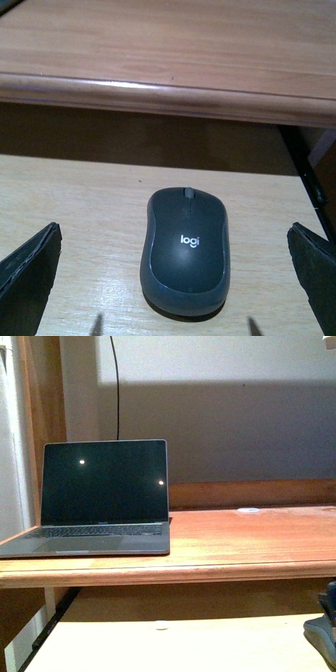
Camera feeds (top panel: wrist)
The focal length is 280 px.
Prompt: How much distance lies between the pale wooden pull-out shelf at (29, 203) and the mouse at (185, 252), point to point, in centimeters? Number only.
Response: 13.5

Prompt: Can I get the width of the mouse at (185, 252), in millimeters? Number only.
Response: 55

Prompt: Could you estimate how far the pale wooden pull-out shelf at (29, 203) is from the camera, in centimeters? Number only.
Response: 22.5

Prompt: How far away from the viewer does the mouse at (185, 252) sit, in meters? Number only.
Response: 0.166

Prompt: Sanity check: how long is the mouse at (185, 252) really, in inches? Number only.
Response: 3.5

